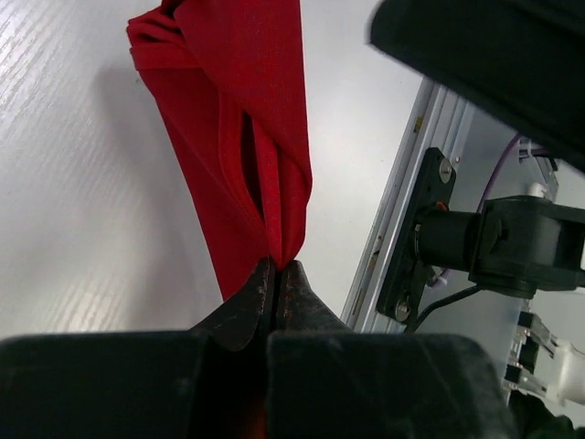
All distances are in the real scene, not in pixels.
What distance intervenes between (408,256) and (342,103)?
180 millimetres

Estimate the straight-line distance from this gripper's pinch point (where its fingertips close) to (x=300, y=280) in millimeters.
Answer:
38

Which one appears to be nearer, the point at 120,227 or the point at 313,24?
the point at 120,227

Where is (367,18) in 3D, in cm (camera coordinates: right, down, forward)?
(6.5, -18.5, 31.9)

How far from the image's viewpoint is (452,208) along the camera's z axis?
1.515 ft

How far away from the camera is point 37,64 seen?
0.534 feet

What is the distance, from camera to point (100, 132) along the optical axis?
18.4 cm

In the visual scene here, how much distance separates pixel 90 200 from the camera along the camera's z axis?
184 millimetres

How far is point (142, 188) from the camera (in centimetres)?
20.1

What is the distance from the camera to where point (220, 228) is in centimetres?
16.0

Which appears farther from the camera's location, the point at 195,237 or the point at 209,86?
the point at 195,237

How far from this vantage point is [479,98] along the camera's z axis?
3.73 inches

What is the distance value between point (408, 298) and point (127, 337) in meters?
0.396

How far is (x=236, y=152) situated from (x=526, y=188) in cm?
69.8

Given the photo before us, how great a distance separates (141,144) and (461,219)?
0.993 ft

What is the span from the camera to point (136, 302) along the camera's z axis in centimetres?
20.5

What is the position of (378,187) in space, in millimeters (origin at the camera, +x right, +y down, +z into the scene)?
(83, -36, 355)

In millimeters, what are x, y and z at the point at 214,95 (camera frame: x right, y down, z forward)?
(-30, -48, 134)

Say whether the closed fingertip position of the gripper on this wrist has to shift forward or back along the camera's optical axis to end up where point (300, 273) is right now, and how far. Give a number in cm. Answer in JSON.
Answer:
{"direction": "back", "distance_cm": 2.9}

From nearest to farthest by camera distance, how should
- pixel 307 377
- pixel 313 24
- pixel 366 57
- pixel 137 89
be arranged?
pixel 307 377
pixel 137 89
pixel 313 24
pixel 366 57

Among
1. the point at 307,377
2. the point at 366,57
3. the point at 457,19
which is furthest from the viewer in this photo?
the point at 366,57

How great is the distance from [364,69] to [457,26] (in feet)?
0.817

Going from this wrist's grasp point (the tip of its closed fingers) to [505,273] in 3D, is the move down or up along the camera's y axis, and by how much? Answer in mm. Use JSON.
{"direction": "down", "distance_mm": 25}

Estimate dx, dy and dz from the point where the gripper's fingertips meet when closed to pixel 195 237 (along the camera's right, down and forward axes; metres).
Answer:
(-0.057, -0.008, 0.077)

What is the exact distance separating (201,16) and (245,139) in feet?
0.138

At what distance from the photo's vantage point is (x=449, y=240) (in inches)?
14.11

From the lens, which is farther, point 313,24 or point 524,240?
point 524,240
